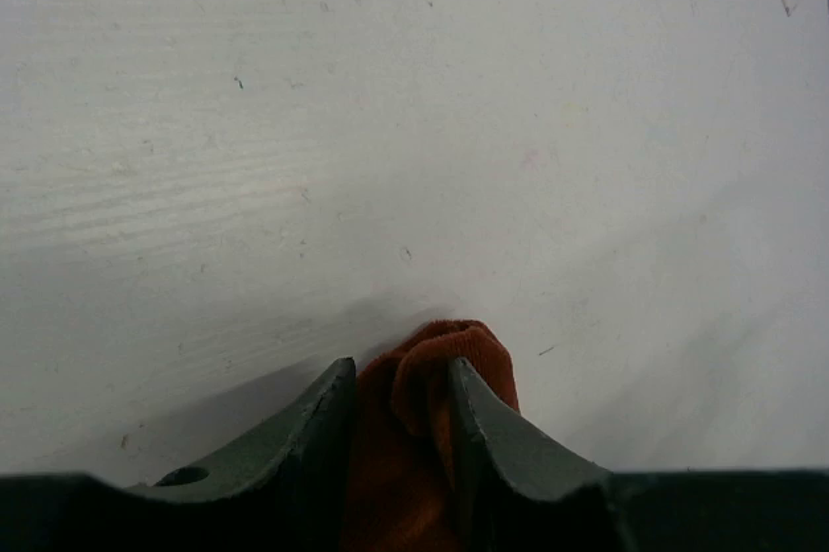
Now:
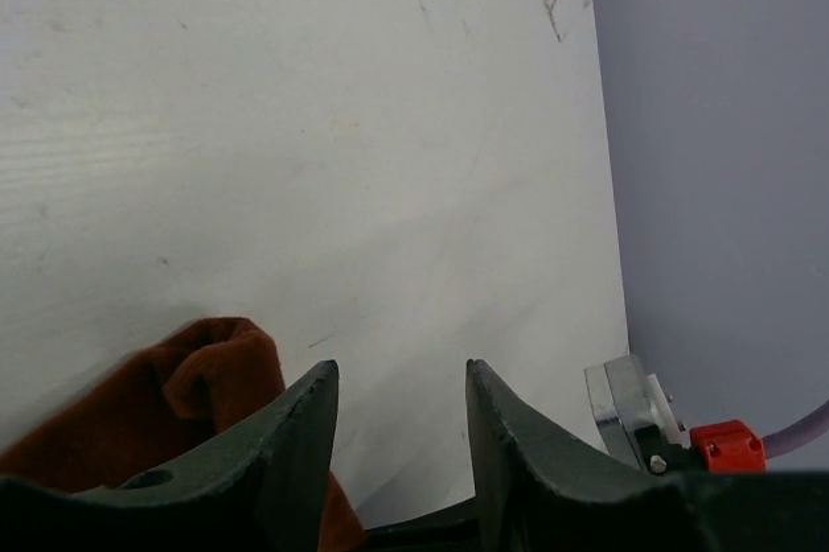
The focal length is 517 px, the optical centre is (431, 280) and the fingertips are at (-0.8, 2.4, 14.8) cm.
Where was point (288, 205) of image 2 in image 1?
[521, 196]
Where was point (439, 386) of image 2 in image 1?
[665, 410]
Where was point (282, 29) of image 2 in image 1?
[517, 5]
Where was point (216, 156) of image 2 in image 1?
[456, 140]
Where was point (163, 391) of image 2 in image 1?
[391, 397]
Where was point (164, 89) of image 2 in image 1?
[412, 68]
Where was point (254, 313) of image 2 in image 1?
[487, 316]
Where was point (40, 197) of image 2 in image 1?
[303, 180]
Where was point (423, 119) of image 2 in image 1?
[650, 104]
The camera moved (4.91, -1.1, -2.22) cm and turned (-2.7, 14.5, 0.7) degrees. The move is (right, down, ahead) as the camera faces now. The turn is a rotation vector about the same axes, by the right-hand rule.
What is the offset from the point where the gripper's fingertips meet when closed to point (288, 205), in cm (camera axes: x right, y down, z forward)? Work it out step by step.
In image 1: (521, 196)
Lens distortion: small
Corrected for the turn = (521, 196) rotated by (2.7, -14.5, -0.7) degrees = (388, 171)
Parallax in x = 388 - 288 = 100 px
Pixels from centre = 388 - 431 = -43 px
Depth = (focal length * move right - pixels from centre * move ahead) / parallax = (517 * 4.91 - (-43) * (-2.22)) / 100 = (2538.47 - 95.46) / 100 = 2443.01 / 100 = 24.4 cm
Right of the camera = (x - centre x) * depth / focal length = (288 - 431) * 24.4 / 517 = -6.7 cm
Down from the camera = (y - centre y) * depth / focal length = (205 - 280) * 24.4 / 517 = -3.5 cm
From the fingertips = (right, down, depth) - fingertips = (-6.7, -3.5, 24.4) - (-0.8, 2.4, 14.8) = (-5.9, -5.9, 9.6) cm
If I closed now, would that point be between the fingertips? no
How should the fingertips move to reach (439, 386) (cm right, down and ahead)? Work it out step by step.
In image 1: (665, 410)
Lens distortion: small
Corrected for the turn = (665, 410) rotated by (2.7, -14.5, -0.7) degrees = (521, 374)
Parallax in x = 521 - 439 = 82 px
Pixels from centre = 521 - 431 = 90 px
Depth = (focal length * move right - pixels from centre * move ahead) / parallax = (517 * 4.91 - 90 * (-2.22)) / 82 = (2538.47 - (-199.8)) / 82 = 2738.27 / 82 = 33.4 cm
Right of the camera = (x - centre x) * depth / focal length = (439 - 431) * 33.4 / 517 = 0.5 cm
Down from the camera = (y - centre y) * depth / focal length = (386 - 280) * 33.4 / 517 = 6.8 cm
From the fingertips = (right, down, depth) - fingertips = (0.5, 6.8, 33.4) - (-0.8, 2.4, 14.8) = (1.3, 4.4, 18.6) cm
If I closed now, would that point be between the fingertips? no
